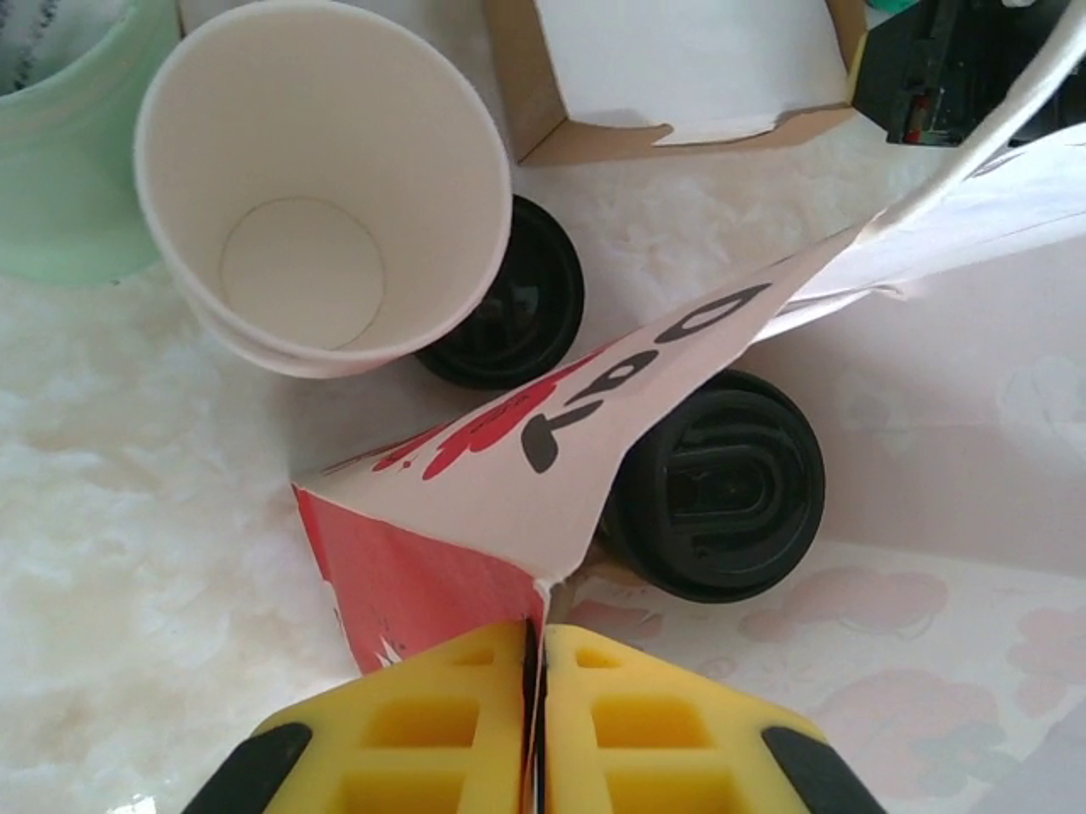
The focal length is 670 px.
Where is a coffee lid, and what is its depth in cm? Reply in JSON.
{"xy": [518, 334], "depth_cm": 31.8}
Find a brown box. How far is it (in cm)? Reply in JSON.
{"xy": [545, 136], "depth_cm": 32.3}
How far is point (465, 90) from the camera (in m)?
0.174
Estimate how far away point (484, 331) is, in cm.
31.3
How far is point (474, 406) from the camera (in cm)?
33.6
